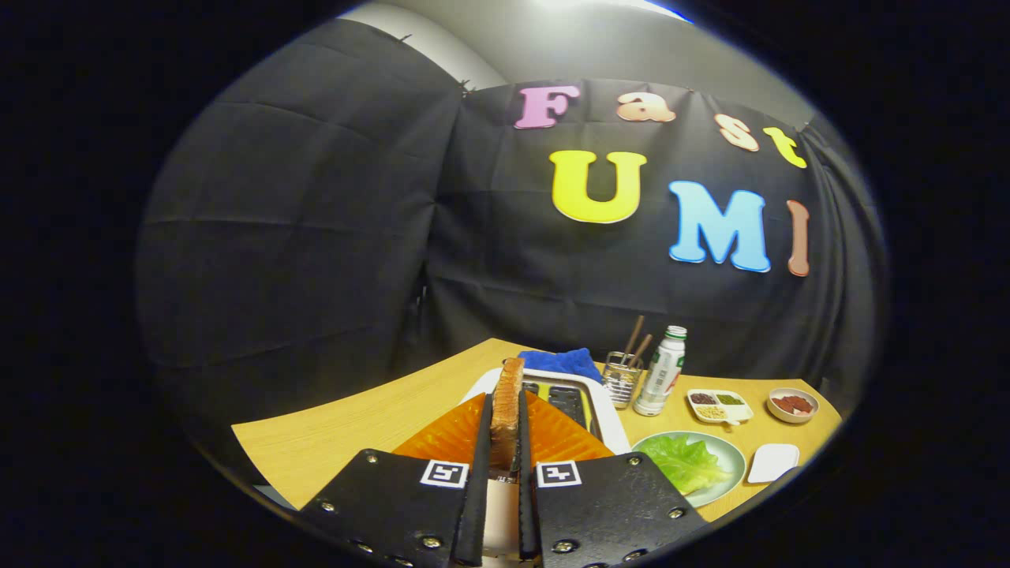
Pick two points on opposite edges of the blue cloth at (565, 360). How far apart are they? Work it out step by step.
True span ≈ 16.7 cm
Edges: (521, 351), (596, 367)
Span in the image = √((596 - 521)² + (367 - 351)²) = 77 px
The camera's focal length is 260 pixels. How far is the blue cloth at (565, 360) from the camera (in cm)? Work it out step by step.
Distance from the camera = focal length · true span / span in the image = 260 · 16.7 / 77 = 56.4 cm
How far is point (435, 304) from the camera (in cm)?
101.3
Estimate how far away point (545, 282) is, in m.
0.83
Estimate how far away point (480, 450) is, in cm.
7.9
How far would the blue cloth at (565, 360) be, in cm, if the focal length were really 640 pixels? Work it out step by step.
Distance from the camera = focal length · true span / span in the image = 640 · 16.7 / 77 = 138.8 cm
